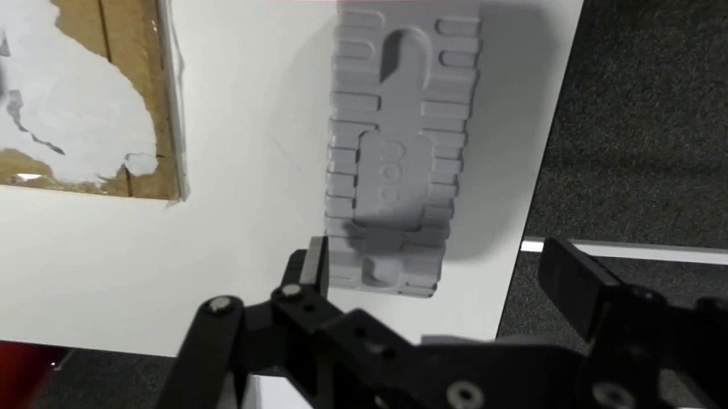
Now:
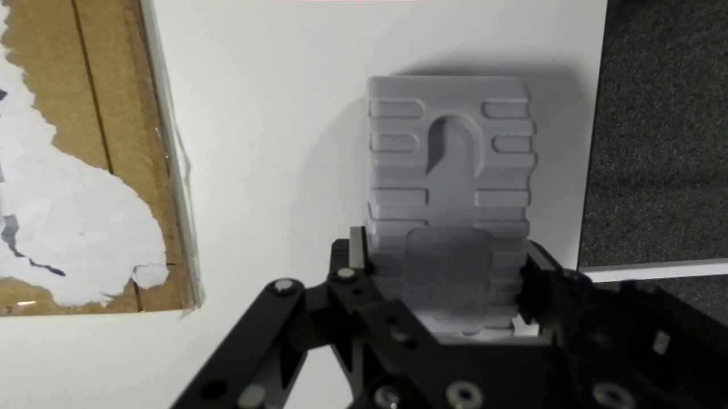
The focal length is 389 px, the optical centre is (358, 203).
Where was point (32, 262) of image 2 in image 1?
[34, 138]
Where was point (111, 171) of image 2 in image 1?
[109, 59]
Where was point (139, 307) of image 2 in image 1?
[129, 192]
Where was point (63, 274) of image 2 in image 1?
[63, 152]
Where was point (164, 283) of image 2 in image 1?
[153, 173]
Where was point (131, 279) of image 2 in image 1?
[123, 166]
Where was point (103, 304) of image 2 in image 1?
[98, 186]
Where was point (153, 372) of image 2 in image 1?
[139, 254]
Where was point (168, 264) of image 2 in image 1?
[158, 156]
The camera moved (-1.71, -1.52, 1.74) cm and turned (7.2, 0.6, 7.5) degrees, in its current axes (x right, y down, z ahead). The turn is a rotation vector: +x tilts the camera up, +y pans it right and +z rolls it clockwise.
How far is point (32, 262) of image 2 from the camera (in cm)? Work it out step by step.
Same point in image 1: (34, 138)
Lens distortion: small
With the camera's turn undone = (34, 138) rotated by (-7.2, -0.6, -7.5) degrees = (27, 230)
Shift in y = 230 − 262 = -32 px
Pixels from centre = 230 − 203 = 27 px
Depth = (focal length × move down − pixels from centre × move ahead) ÷ shift = (389 × (-1.52) − 27 × 1.74) ÷ (-32) = (-591.28 − 46.98) ÷ (-32) = -638.26 ÷ (-32) = 19.9 cm
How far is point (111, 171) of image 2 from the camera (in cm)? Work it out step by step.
Same point in image 1: (109, 59)
Lens distortion: small
With the camera's turn undone = (109, 59) rotated by (-7.2, -0.6, -7.5) degrees = (98, 144)
Shift in y = 144 − 171 = -27 px
Pixels from centre = 144 − 203 = -59 px
Depth = (focal length × move down − pixels from centre × move ahead) ÷ shift = (389 × (-1.52) − (-59) × 1.74) ÷ (-27) = (-591.28 − (-102.66)) ÷ (-27) = -488.62 ÷ (-27) = 18.1 cm
